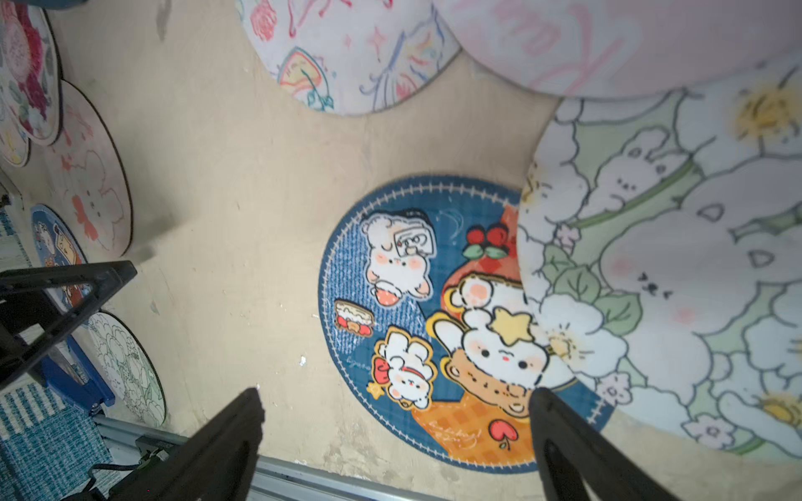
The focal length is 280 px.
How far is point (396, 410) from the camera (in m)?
0.204
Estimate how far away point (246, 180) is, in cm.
21.1
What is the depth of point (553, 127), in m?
0.122
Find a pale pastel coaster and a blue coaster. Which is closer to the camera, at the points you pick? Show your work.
Pale pastel coaster: pixel (82, 159), depth: about 31.2 cm
Blue coaster: pixel (438, 357), depth: about 17.7 cm
Compare the depths: 17.7 < 31.2
Closer to the camera: blue coaster
